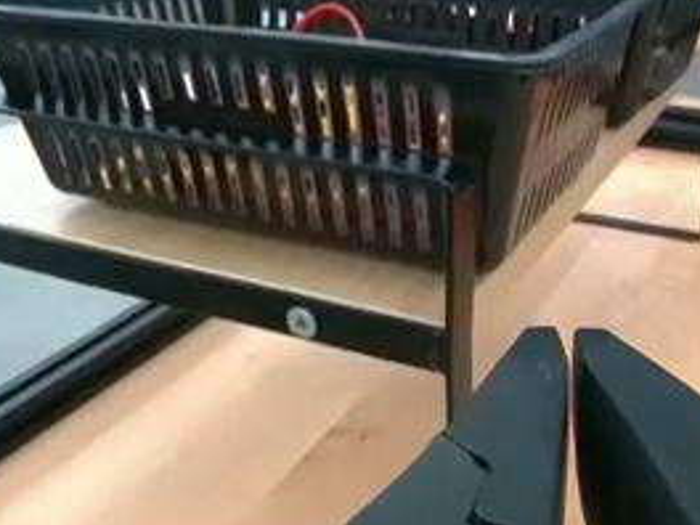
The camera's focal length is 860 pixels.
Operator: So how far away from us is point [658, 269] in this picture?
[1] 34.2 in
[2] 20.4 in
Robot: [2]
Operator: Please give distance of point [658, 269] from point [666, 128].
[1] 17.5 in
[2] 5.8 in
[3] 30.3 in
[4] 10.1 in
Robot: [4]
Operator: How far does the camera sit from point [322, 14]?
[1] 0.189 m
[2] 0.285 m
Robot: [2]
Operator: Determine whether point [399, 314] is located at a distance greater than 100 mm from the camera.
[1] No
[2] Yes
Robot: [2]
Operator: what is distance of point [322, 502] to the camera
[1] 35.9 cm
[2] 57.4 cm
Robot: [1]
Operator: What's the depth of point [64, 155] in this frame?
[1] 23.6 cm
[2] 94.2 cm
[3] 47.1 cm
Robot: [1]
